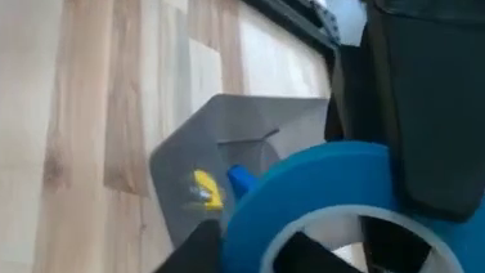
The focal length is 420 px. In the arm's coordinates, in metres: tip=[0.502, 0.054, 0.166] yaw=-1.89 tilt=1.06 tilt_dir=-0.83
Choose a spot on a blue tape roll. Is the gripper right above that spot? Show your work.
Blue tape roll: pixel (333, 175)
Where the gripper would land: (246, 238)
Offset right in the picture ≈ -0.007 m (measured in the arm's xy plane; from this camera angle, the point appears right of the landing spot)
Offset up in the picture ≈ 0.003 m
Picture right, in the arm's axes = (cos(yaw), sin(yaw)) = (cos(-1.89), sin(-1.89)) = (-0.314, -0.949)
Picture up, in the arm's axes = (-sin(yaw), cos(yaw)) = (0.949, -0.314)
Move = offset right · picture right + offset up · picture up = -0.007 · (-0.314, -0.949) + 0.003 · (0.949, -0.314) = (0.005, 0.006) m
Goal = tip + move = (0.502, 0.054) + (0.005, 0.006) = (0.507, 0.060) m
Distance to move = √(0.005² + 0.006²) = 0.008 m
Lined up (within 0.02 m)? 0.008 < 0.02, so yes
